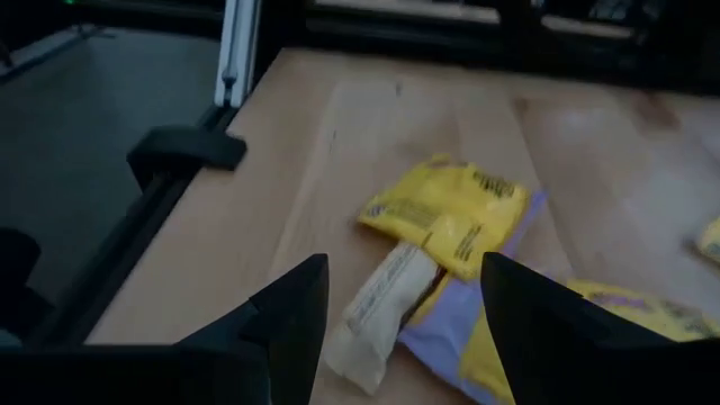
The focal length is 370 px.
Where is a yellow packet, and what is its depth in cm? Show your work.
Location: (451, 208)
Edges: (401, 181), (504, 240)
Span in the image = √((504 - 401)² + (240 - 181)²) = 119 px
Actual span ≈ 6.0 cm
Distance = focal length · actual span / span in the image = 370 · 6.0 / 119 = 18.7 cm
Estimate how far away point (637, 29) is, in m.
0.35
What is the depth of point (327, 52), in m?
0.34
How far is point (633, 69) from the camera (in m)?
0.32
